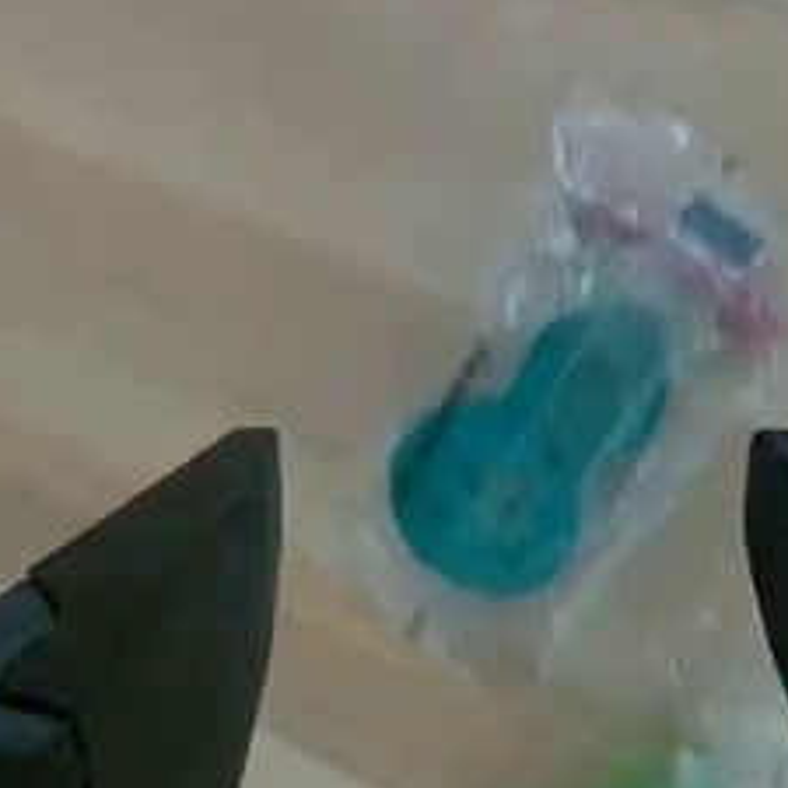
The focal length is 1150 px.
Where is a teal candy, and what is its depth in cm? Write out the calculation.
Location: (499, 460)
Endpoints: (438, 574), (617, 302)
Size in pixels = sqrt((617 - 438)**2 + (574 - 302)**2) = 326 px
Actual size ~ 4.2 cm
Depth = focal length * actual size / size in pixels = 1150 * 4.2 / 326 = 14.8 cm
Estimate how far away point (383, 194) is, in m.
0.144
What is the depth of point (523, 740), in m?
0.155
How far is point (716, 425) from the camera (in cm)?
13.3
